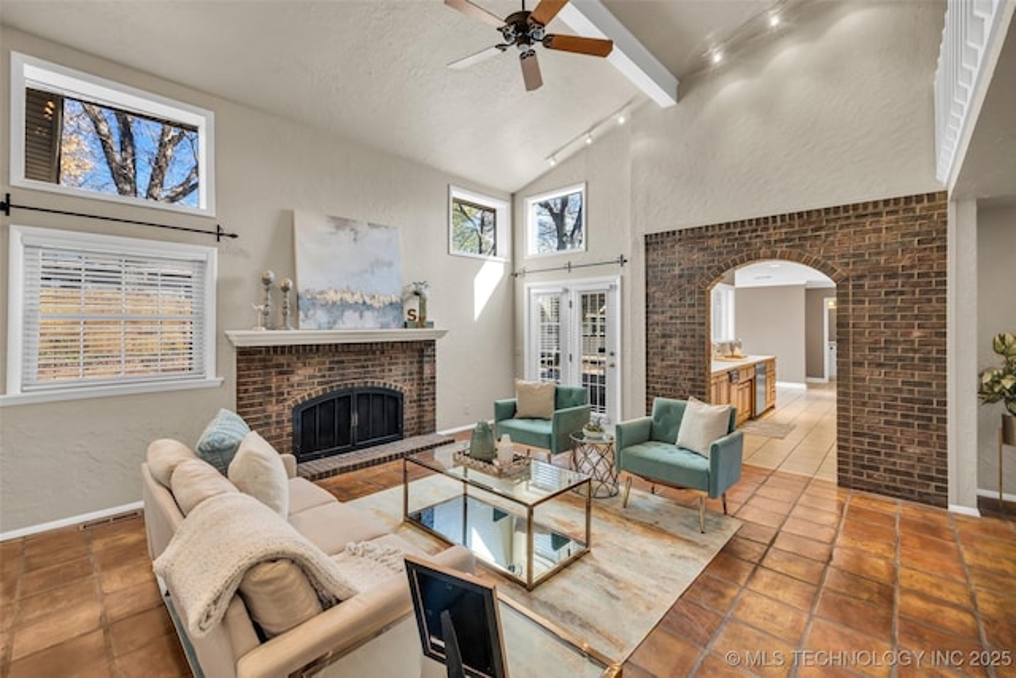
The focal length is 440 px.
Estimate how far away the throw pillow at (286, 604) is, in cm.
132.9
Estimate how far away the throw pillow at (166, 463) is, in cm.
226.0
